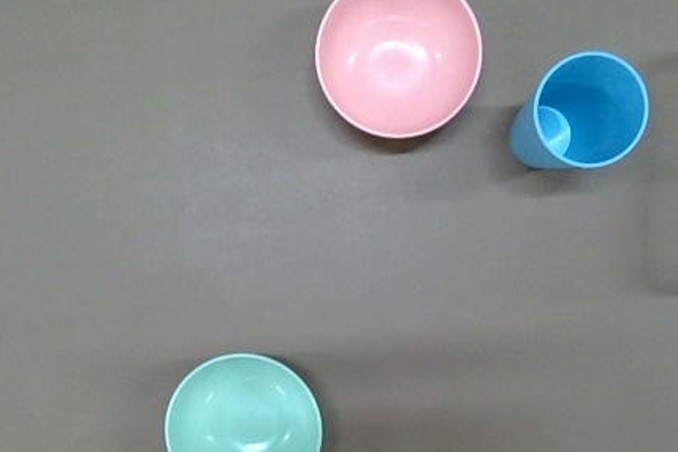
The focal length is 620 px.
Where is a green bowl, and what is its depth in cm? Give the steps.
Location: (243, 432)
Endpoints: (165, 431), (322, 431)
Size in pixels = 322 - 165 = 157 px
Physical size ≈ 13.8 cm
Depth = focal length · physical size / size in pixels = 620 · 13.8 / 157 = 54.5 cm
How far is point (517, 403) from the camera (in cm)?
56.7
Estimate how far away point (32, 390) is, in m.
0.583
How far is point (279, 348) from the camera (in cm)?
57.4
